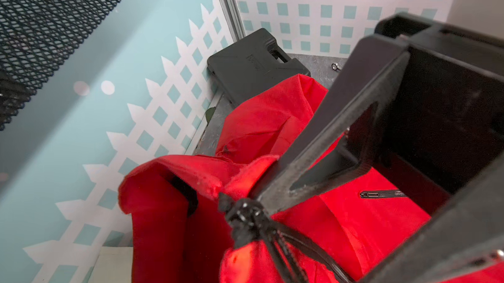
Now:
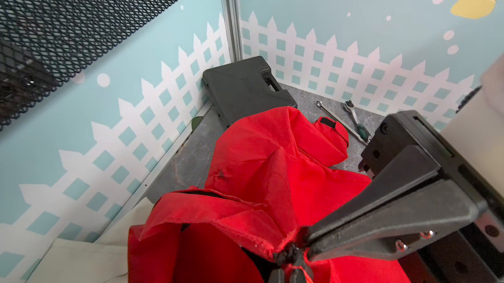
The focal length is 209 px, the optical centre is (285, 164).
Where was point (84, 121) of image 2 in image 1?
[99, 133]
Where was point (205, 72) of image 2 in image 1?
[208, 59]
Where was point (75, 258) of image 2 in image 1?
[120, 263]
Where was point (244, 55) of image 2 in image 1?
[246, 32]
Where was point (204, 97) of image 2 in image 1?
[213, 86]
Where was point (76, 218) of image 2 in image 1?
[116, 226]
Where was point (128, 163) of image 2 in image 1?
hidden
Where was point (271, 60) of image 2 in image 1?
[275, 30]
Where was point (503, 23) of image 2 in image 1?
out of view
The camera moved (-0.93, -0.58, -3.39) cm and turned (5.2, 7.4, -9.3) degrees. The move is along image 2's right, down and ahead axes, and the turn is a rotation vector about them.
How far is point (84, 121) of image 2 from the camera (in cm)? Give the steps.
Match in image 1: (99, 133)
Lens distortion: small
Without the rotation = (99, 133) rotated by (-5.2, -7.4, 9.3) degrees = (55, 114)
Parallax in x = 55 - 84 = -29 px
Pixels from centre = 55 - 285 = -230 px
Depth = (focal length × move right - pixels from centre × move ahead) / parallax = (209 × (-0.93) - (-230) × (-3.39)) / (-29) = (-194.37 - 779.7) / (-29) = -974.07 / (-29) = 33.6 cm
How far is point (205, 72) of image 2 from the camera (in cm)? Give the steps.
Match in image 1: (208, 59)
Lens distortion: small, but non-square pixels can throw off triangulation
Estimated depth ≈ 58.5 cm
